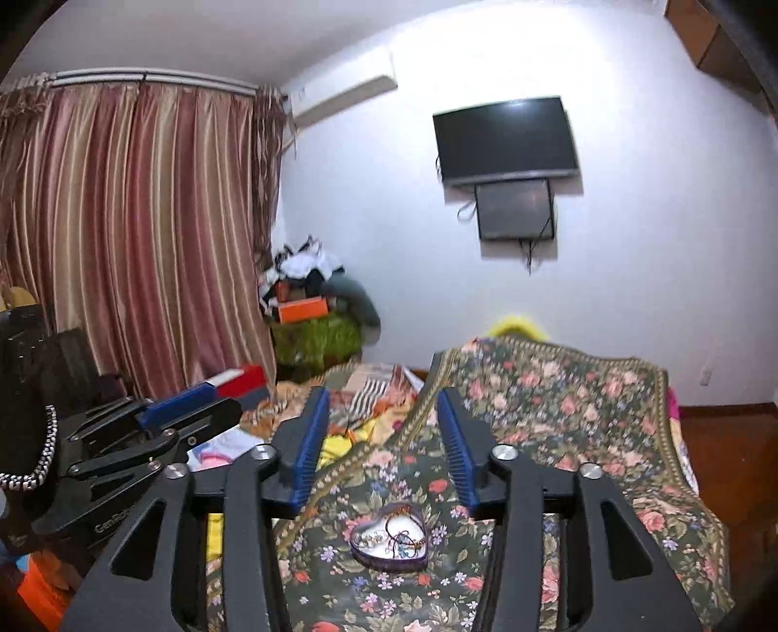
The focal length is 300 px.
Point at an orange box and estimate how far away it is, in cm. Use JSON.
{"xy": [302, 310], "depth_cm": 166.7}
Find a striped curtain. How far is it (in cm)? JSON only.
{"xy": [136, 229], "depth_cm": 124.6}
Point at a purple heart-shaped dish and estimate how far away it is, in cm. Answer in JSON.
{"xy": [390, 543], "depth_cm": 30.4}
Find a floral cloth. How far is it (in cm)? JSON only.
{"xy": [559, 413], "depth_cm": 61.6}
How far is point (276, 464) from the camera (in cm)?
7.4
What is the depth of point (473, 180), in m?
1.373
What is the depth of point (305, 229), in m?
2.144
